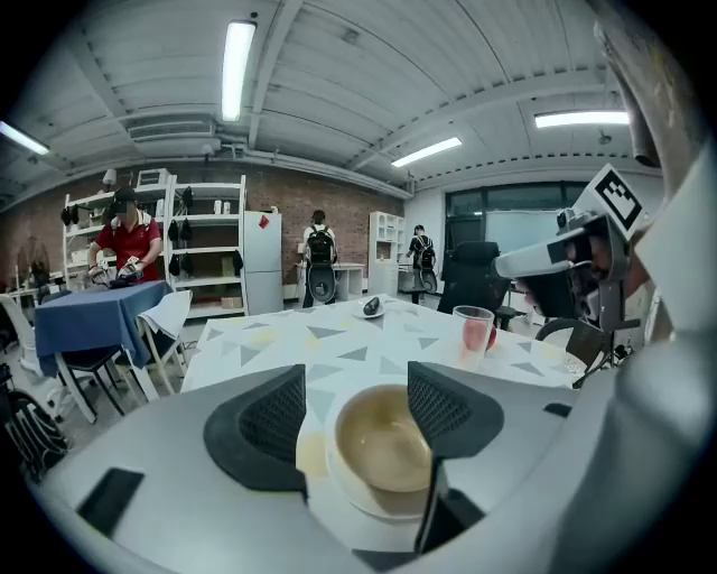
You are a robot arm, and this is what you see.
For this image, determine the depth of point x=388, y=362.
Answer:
Around 0.30 m
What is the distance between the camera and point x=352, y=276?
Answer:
Around 3.38 m
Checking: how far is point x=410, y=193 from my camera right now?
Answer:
Around 3.98 m
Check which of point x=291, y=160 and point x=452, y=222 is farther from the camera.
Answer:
Point x=452, y=222
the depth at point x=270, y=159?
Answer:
Around 2.25 m
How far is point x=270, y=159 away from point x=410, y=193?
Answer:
Around 3.31 m
